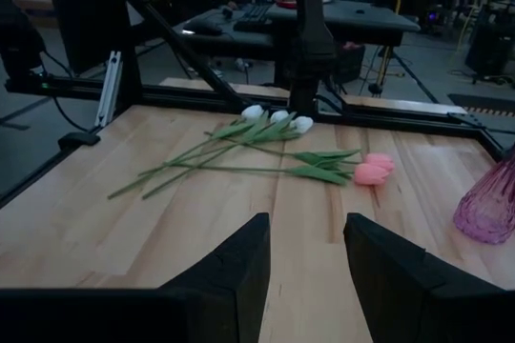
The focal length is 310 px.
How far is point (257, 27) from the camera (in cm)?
99.9
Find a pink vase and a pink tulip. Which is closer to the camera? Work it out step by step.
Pink vase: at (491, 205), depth ~ 37.0 cm
Pink tulip: at (370, 174), depth ~ 46.2 cm
Compare the depths: 37.0 < 46.2
Closer: pink vase
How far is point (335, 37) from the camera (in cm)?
92.1
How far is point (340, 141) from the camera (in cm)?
57.7
